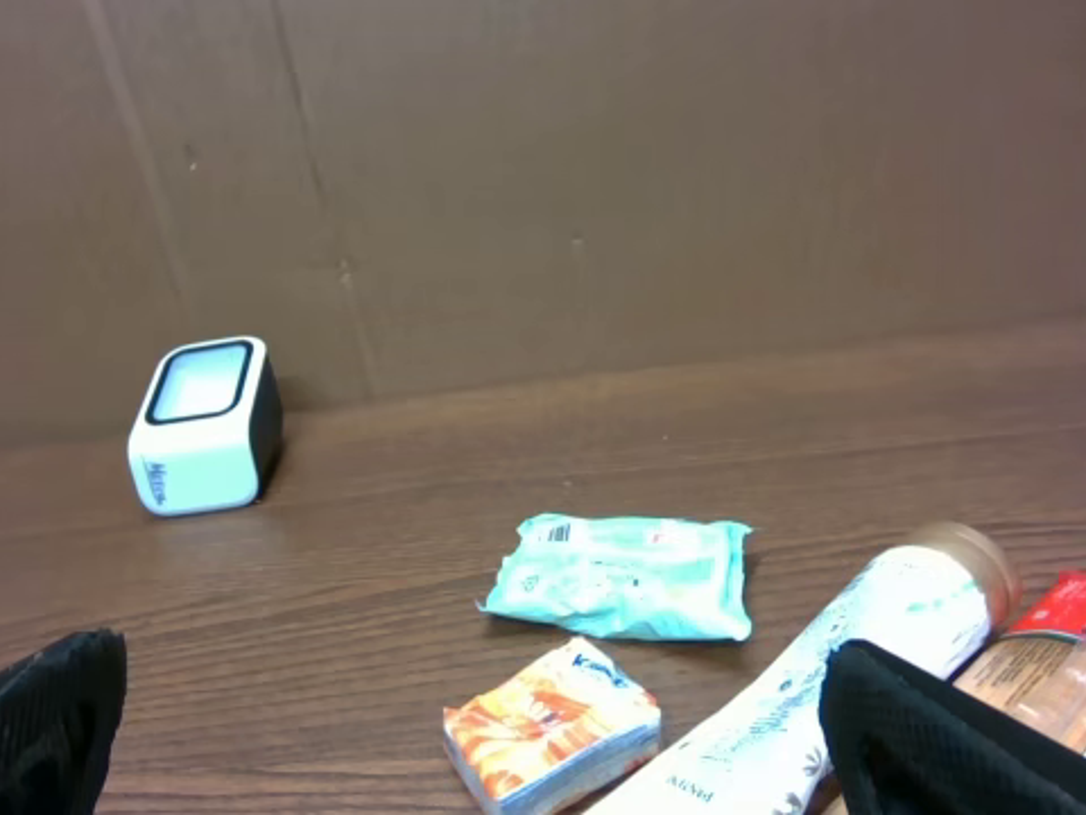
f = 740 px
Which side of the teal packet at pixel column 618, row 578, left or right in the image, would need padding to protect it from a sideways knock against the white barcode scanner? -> Left.
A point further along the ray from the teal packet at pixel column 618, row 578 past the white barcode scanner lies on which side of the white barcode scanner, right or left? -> Left.
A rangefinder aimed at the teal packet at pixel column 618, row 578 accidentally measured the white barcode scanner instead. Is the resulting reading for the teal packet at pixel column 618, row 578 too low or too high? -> Too high.
